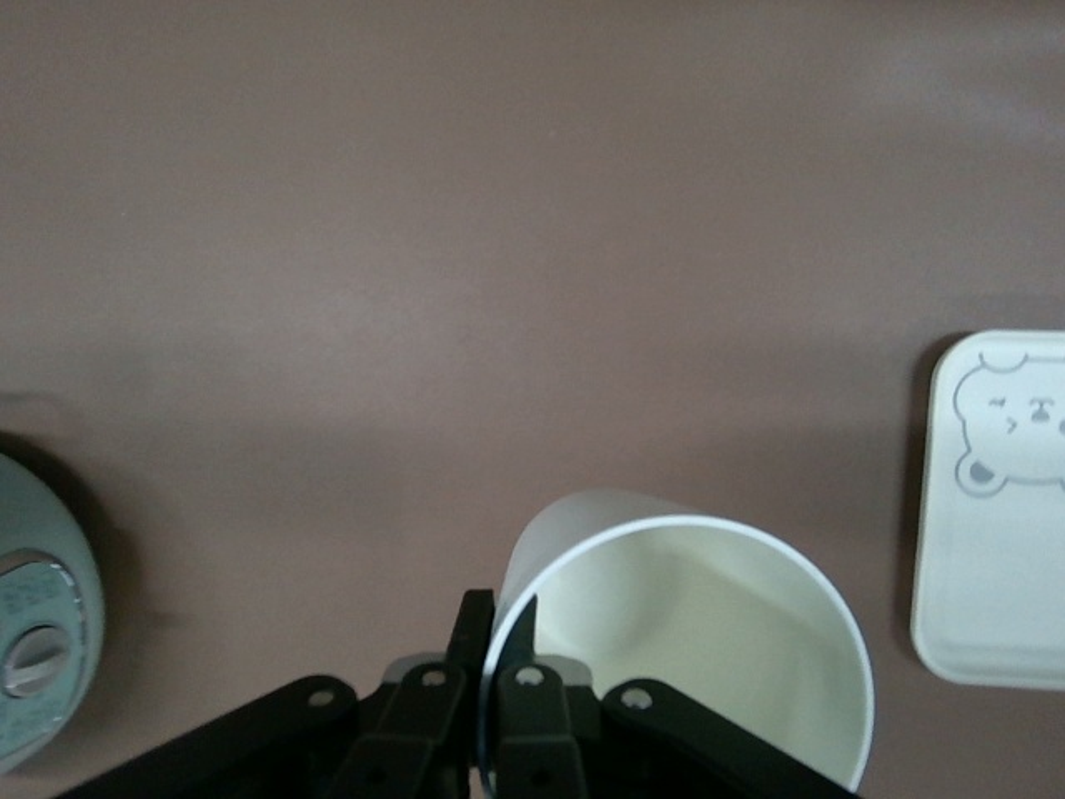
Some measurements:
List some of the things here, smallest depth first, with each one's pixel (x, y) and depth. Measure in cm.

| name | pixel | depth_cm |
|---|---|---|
| light green round timer | [50, 590] | 39.7 |
| white rectangular tray | [989, 598] | 40.6 |

